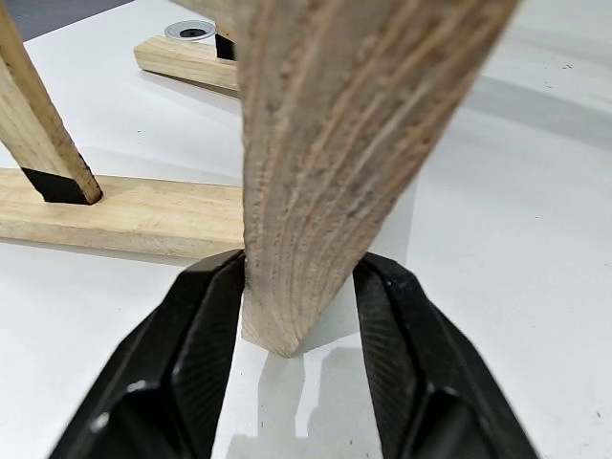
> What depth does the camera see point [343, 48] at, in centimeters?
6.5 centimeters
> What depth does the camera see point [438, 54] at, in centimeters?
6.6 centimeters
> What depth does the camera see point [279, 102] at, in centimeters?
7.6 centimeters
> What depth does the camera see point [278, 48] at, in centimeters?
7.7 centimeters
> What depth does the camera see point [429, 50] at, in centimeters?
6.1 centimeters
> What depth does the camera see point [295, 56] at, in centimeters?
7.4 centimeters
